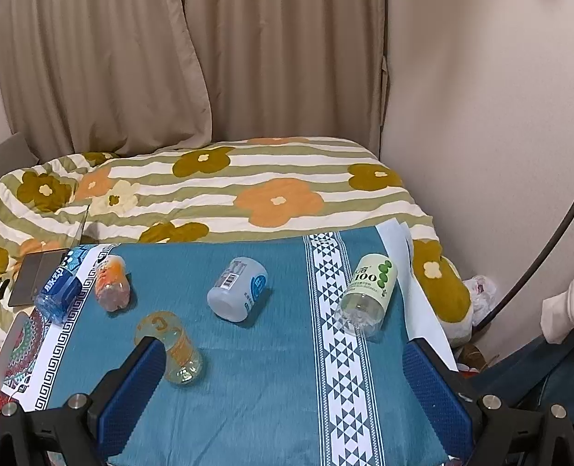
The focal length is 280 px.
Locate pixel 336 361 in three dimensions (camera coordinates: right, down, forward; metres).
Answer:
(0.064, 0.161, 0.326)

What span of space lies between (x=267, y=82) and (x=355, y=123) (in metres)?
0.529

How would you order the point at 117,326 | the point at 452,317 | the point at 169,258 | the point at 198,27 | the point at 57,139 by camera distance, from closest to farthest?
the point at 117,326 → the point at 169,258 → the point at 452,317 → the point at 198,27 → the point at 57,139

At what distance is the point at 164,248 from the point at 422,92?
3.670 feet

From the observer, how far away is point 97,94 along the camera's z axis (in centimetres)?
115.4

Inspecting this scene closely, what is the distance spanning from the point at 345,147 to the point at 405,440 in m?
1.269

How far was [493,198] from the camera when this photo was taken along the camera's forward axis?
2.249 feet

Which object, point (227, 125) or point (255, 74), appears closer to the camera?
point (255, 74)

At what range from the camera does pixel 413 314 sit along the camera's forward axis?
325 mm

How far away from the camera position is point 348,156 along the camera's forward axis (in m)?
1.223

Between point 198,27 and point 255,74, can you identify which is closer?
point 198,27

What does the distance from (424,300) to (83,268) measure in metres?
0.600

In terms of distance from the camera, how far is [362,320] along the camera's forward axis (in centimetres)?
33.9

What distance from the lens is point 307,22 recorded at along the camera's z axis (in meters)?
1.114

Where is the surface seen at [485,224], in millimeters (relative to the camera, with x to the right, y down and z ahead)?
(625, -42, 732)

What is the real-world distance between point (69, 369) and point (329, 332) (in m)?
0.396

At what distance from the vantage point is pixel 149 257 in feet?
1.581

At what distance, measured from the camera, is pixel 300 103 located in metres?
1.410

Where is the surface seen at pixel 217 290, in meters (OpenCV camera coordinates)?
(-0.089, 0.072, 0.348)

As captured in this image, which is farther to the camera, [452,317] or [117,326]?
[452,317]

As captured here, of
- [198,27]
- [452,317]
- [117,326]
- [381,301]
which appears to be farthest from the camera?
[198,27]

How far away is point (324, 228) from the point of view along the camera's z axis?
32.26 inches

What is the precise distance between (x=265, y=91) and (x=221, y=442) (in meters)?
1.472
